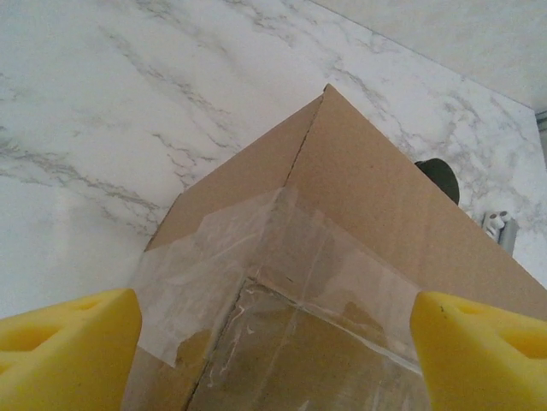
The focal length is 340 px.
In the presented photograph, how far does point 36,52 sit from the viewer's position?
21.2 cm

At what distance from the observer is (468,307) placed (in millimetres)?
79

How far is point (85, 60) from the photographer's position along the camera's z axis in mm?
227

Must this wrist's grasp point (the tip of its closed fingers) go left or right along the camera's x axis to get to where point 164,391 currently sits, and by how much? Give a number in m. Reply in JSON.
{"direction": "left", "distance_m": 0.028}

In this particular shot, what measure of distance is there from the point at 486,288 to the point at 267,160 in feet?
0.32

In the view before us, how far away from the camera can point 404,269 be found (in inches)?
4.08

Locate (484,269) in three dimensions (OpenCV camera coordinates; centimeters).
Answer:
(8.2, 2.5, 12.9)

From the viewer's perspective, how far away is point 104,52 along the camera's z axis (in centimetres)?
23.5

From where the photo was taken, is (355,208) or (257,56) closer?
(355,208)

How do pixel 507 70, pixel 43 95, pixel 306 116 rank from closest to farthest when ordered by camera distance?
pixel 306 116, pixel 43 95, pixel 507 70

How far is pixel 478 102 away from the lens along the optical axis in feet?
1.72

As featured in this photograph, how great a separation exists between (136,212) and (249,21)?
20.7 cm

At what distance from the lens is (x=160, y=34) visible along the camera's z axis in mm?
260

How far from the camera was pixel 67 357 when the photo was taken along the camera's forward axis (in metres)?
0.06

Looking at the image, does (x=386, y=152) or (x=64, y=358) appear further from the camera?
(x=386, y=152)

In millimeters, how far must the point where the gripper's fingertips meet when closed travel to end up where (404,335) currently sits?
39

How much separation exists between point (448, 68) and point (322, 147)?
504 millimetres

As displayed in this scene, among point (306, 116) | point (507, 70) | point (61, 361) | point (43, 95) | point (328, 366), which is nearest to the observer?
point (61, 361)

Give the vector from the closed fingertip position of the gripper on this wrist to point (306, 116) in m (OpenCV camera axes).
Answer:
(0.010, -0.057, 0.011)

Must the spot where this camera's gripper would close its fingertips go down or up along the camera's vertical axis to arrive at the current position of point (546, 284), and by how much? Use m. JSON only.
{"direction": "down", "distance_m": 0.099}

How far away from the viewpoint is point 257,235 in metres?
0.08

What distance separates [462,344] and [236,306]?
49 mm

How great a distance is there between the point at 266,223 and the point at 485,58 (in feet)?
1.78

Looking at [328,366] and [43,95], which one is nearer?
[328,366]

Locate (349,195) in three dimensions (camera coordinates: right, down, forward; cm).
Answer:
(2.3, -0.2, 9.8)

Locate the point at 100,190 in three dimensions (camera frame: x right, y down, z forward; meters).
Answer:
(-0.112, -0.009, 0.216)

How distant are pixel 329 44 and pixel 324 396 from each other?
361mm
